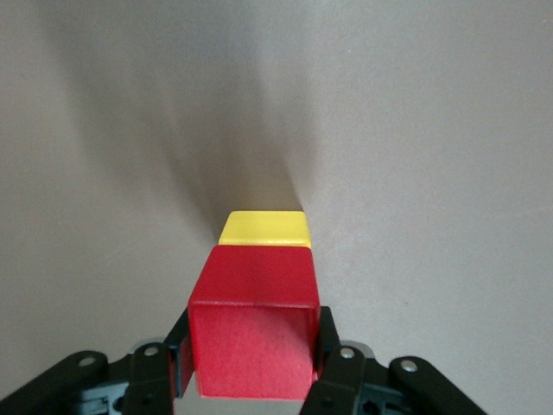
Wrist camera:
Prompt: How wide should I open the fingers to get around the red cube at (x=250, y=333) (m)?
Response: About 0.048 meters across.

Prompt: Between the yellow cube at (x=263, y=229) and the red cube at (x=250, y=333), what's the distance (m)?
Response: Estimated: 0.073 meters.

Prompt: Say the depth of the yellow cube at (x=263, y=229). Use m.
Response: 0.188 meters.

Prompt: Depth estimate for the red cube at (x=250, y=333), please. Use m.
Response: It's 0.123 meters away.

